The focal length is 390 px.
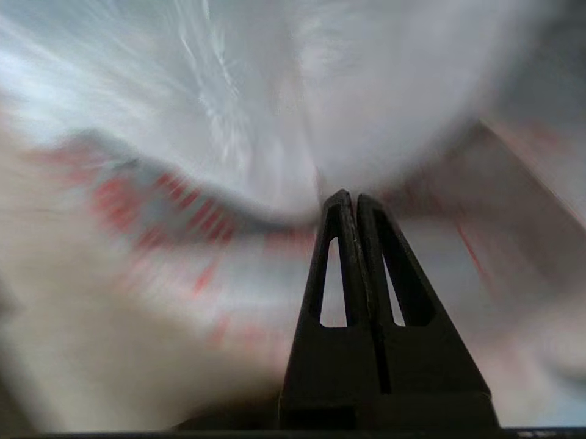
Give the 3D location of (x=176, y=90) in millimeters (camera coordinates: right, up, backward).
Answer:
(-131, 147, -460)

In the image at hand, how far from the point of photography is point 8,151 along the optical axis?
554 mm

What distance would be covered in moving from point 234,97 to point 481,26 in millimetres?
257

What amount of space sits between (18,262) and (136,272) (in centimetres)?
20.9

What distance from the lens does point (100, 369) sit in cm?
73.2

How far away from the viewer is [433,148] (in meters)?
0.397

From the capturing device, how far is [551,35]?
32.9 centimetres

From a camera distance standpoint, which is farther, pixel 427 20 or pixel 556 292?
pixel 556 292

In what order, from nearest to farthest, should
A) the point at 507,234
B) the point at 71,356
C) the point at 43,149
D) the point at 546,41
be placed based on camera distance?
the point at 546,41, the point at 507,234, the point at 43,149, the point at 71,356

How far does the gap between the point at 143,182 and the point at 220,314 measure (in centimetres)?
22.5

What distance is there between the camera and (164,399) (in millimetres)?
734

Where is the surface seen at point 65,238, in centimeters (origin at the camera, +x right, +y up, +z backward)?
(-33.7, -2.8, -61.4)

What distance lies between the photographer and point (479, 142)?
1.256 feet

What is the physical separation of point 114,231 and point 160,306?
134mm

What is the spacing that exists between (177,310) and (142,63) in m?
0.356

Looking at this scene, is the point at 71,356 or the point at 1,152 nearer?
the point at 1,152

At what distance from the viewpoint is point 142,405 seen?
0.758m

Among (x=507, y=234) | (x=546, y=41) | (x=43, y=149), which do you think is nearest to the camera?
(x=546, y=41)

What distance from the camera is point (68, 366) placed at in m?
0.747

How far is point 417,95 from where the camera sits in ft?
1.225

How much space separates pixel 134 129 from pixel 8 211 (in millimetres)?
275

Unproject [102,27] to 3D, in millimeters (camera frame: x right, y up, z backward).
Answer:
(-201, 204, -436)

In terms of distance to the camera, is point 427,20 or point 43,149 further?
point 43,149
